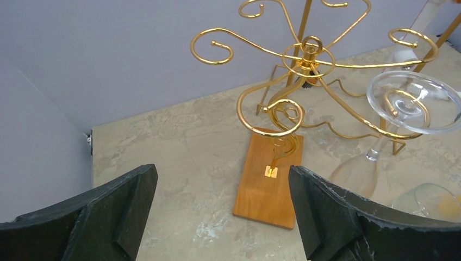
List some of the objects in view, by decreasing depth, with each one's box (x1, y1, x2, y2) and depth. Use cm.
brown wooden board: [233, 133, 303, 229]; 47.6 cm
clear drinking glass: [391, 183, 461, 222]; 38.8 cm
clear wine glass: [329, 71, 461, 198]; 19.1 cm

